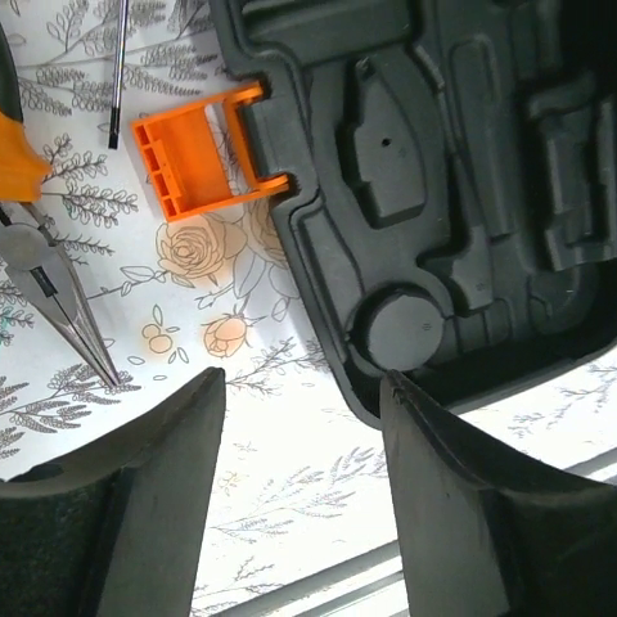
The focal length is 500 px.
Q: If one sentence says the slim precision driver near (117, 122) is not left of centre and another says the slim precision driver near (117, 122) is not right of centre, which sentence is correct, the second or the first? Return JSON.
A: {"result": "the second"}
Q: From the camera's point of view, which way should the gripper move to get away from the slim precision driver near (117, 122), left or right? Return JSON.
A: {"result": "right"}
